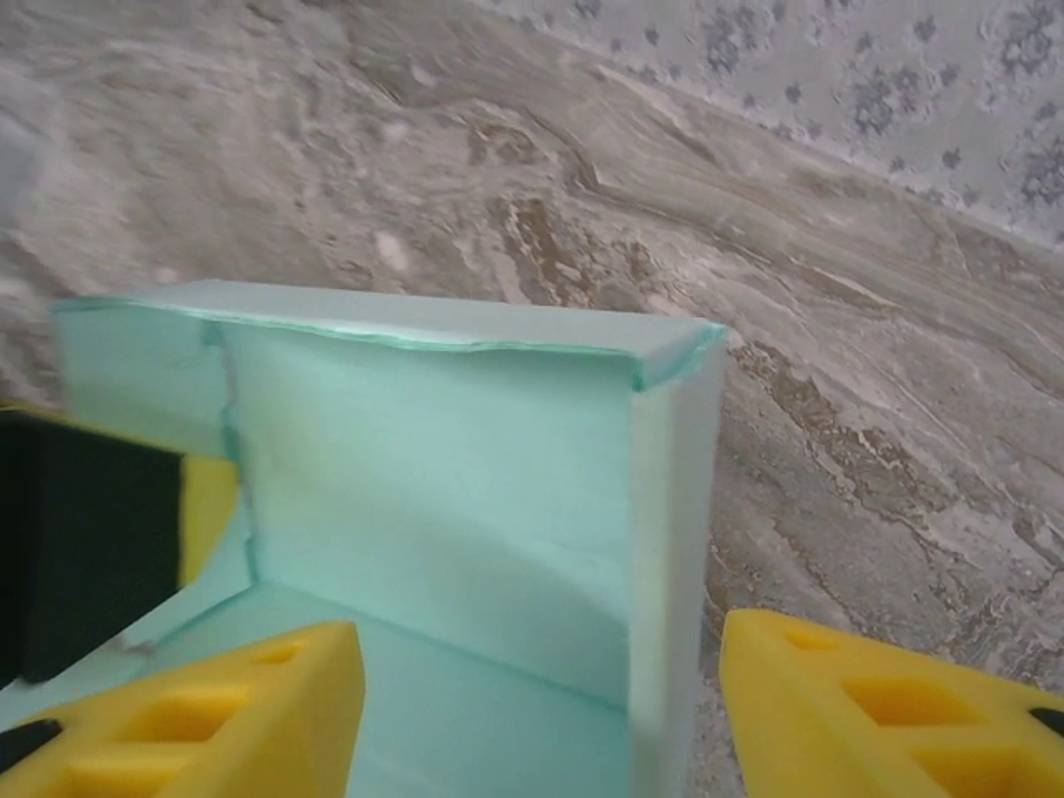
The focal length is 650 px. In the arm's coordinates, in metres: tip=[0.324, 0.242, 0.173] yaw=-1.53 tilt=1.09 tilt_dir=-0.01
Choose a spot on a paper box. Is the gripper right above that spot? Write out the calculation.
Paper box: pixel (474, 477)
Going straight down, the gripper lands at: (509, 743)
Offset right in the picture ≈ -0.012 m
Offset up in the picture ≈ 0.056 m
Picture right, in the arm's axes = (cos(yaw), sin(yaw)) = (cos(-1.53), sin(-1.53)) = (0.041, -0.999)
Picture up, in the arm's axes = (-sin(yaw), cos(yaw)) = (0.999, 0.041)
Move = offset right × picture right + offset up × picture up = -0.012 × (0.041, -0.999) + 0.056 × (0.999, 0.041) = (0.055, 0.014) m
New position = tip + move = (0.324, 0.242) + (0.055, 0.014) = (0.379, 0.256) m
Distance to move = √(0.055² + 0.014²) = 0.057 m
Lined up (within 0.02 m)? 0.057 ≥ 0.02, so no
